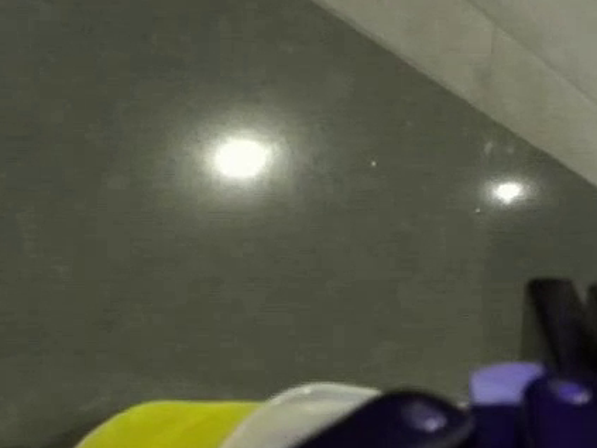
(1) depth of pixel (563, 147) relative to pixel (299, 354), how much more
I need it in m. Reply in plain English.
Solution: The front-to-back separation from pixel (299, 354) back to pixel (563, 147) is 1.885 meters.
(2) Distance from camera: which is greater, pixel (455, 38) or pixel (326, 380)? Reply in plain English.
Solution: Of pixel (455, 38) and pixel (326, 380), the more distant from the viewpoint is pixel (455, 38).
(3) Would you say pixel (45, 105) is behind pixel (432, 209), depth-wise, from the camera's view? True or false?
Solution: false
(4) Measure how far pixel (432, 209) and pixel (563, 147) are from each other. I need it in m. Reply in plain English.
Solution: The 3D distance between pixel (432, 209) and pixel (563, 147) comes to 1.918 meters.
